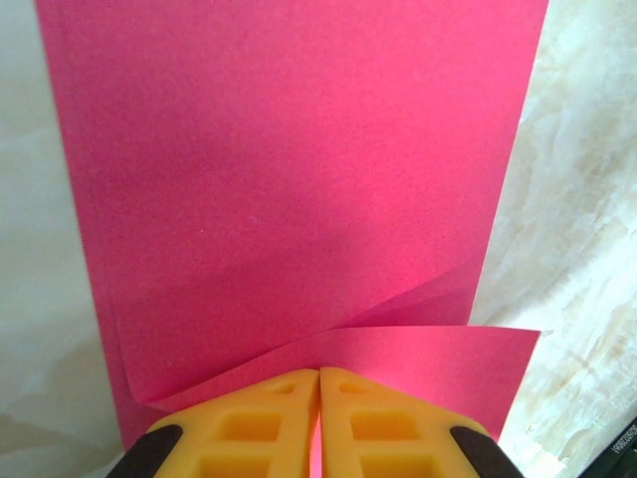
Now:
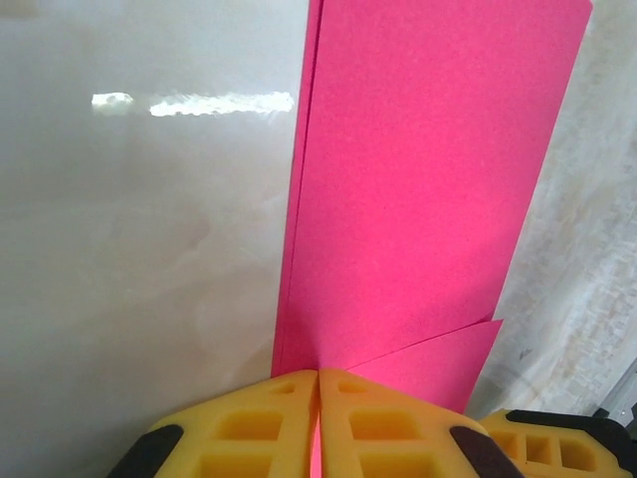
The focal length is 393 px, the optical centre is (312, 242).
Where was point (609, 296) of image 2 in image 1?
out of view
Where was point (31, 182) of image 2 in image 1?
out of view
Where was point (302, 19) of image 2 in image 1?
out of view
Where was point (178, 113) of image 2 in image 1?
out of view
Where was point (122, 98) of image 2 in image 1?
out of view
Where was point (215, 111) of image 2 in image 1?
out of view
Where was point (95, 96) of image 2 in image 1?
out of view
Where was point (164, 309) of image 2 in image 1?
out of view
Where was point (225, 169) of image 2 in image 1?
out of view
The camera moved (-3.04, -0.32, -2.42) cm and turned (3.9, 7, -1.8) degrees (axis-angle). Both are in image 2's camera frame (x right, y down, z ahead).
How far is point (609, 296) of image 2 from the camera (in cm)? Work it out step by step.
Match in image 1: out of view, so can't triangulate
Depth by eye ≈ 28.0 cm
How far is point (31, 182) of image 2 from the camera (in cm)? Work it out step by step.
Match in image 1: out of view, so can't triangulate
Depth by eye ≈ 4.7 cm
